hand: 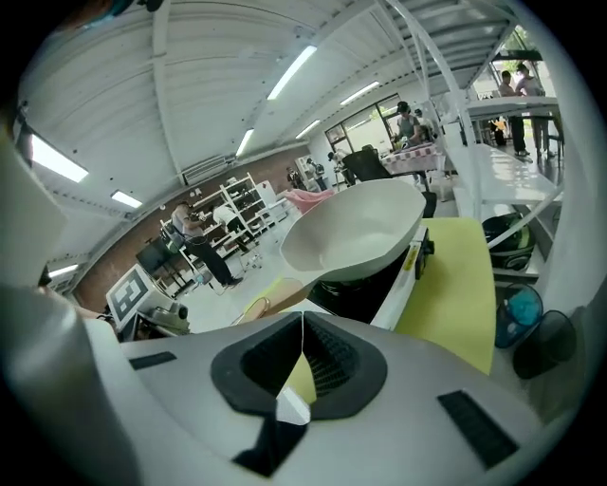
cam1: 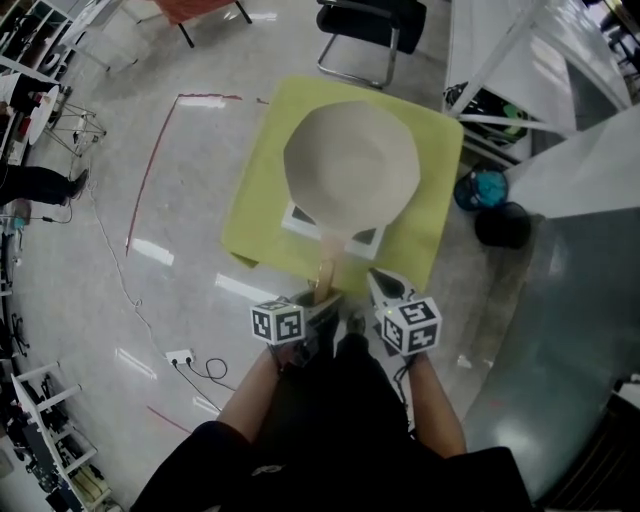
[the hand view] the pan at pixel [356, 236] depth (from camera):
0.37 m
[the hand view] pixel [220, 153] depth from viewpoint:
3.44 m
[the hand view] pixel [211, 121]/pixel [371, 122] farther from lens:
pixel [371, 122]
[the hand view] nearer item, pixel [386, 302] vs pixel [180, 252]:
pixel [386, 302]
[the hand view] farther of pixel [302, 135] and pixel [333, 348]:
pixel [302, 135]
